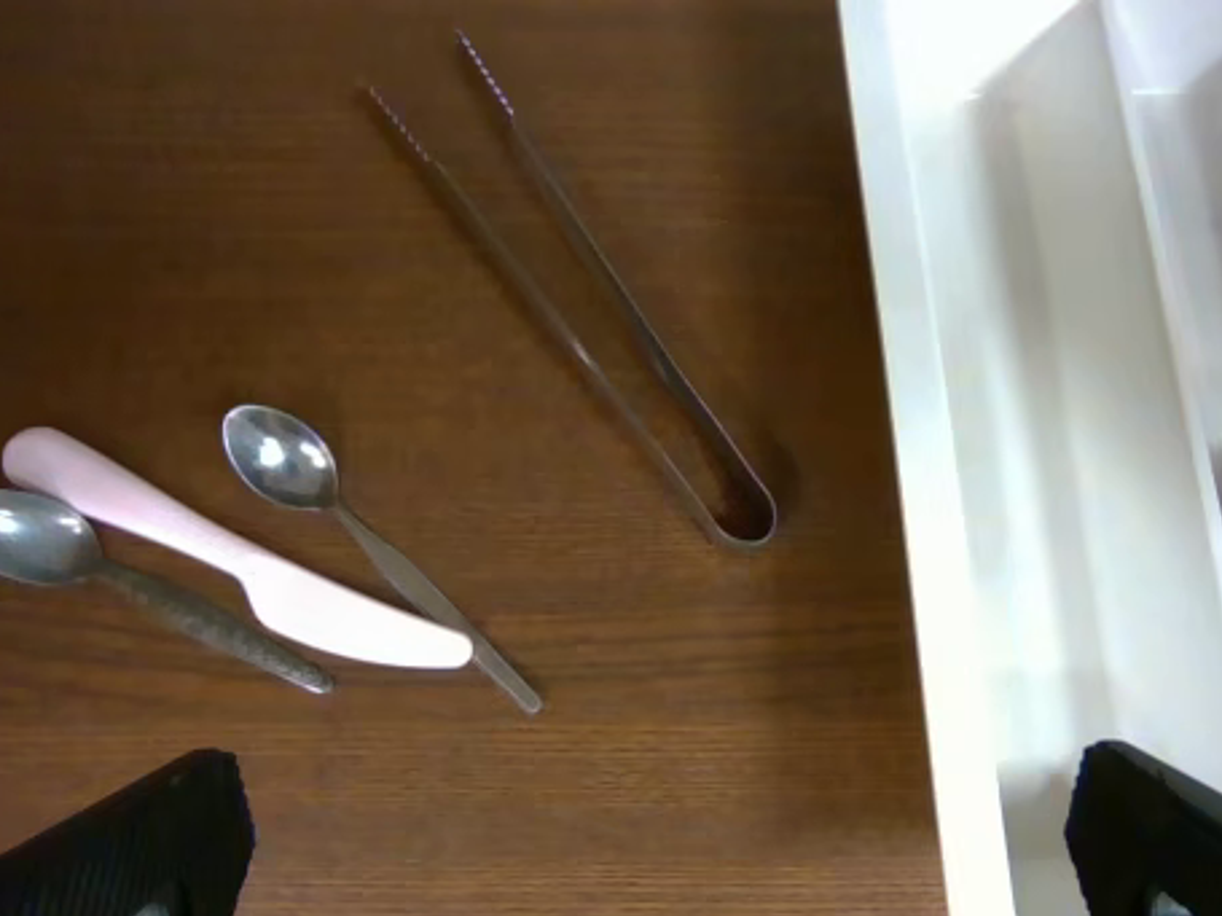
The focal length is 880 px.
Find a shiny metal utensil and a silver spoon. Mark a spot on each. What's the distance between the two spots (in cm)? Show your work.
Shiny metal utensil: at (745, 527), depth ≈ 30.0 cm
Silver spoon: at (277, 452), depth ≈ 28.2 cm
Gap across the image ≈ 15.5 cm
Depth gap = 30.0 - 28.2 = 1.8 cm
Distance = √(gap across the image² + depth gap²) = √(15.5² + 1.8²) = 15.6 cm
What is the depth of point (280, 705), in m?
0.282
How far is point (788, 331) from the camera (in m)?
0.316
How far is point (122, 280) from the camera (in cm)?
31.4
